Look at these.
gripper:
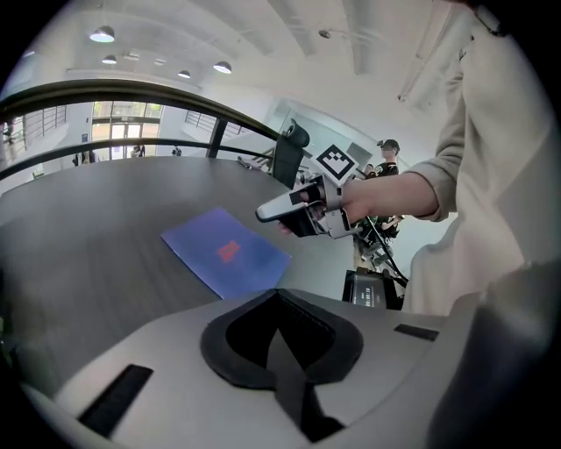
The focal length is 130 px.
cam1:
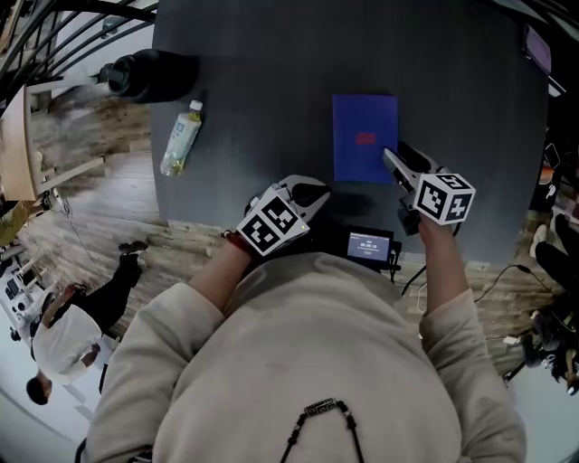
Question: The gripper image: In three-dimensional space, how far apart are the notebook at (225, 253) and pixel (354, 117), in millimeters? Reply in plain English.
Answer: The 3D distance between the notebook at (225, 253) and pixel (354, 117) comes to 3764 mm.

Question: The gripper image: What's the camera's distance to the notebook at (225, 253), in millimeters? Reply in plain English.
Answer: The camera is separated from the notebook at (225, 253) by 230 mm.

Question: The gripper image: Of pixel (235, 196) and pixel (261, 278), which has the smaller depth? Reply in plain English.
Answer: Looking at pixel (235, 196) and pixel (261, 278), the camera sits closer to pixel (261, 278).

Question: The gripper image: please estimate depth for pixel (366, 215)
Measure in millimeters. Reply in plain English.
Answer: Seen from the camera, pixel (366, 215) lies at a depth of 226 mm.

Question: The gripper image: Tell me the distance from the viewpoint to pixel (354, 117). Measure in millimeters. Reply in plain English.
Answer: The z-distance from the camera to pixel (354, 117) is 2315 mm.

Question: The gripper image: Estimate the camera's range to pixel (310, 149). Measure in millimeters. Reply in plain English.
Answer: The range from the camera to pixel (310, 149) is 3920 mm.

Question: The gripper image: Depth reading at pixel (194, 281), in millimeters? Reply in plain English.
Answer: Seen from the camera, pixel (194, 281) lies at a depth of 172 mm.

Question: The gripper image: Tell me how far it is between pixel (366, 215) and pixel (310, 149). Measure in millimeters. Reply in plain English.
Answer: From pixel (366, 215) to pixel (310, 149) it is 4512 mm.

